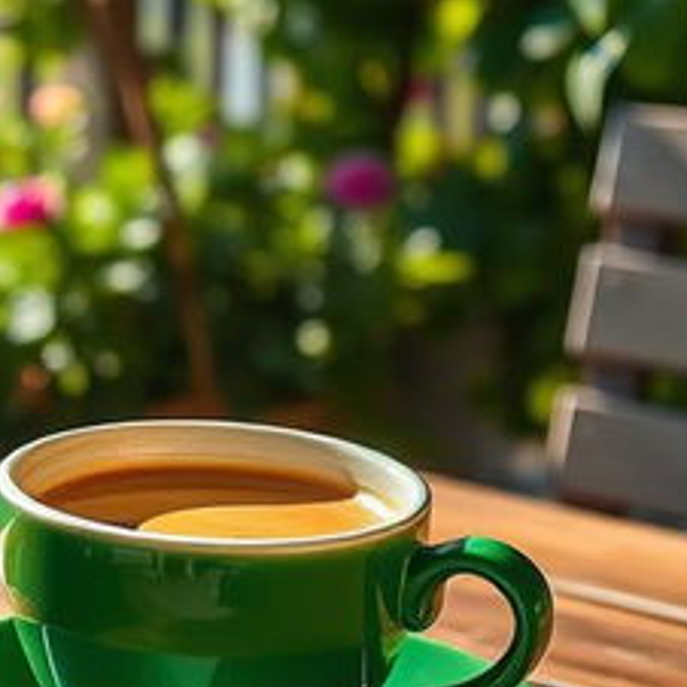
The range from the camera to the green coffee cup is 25.7 inches.
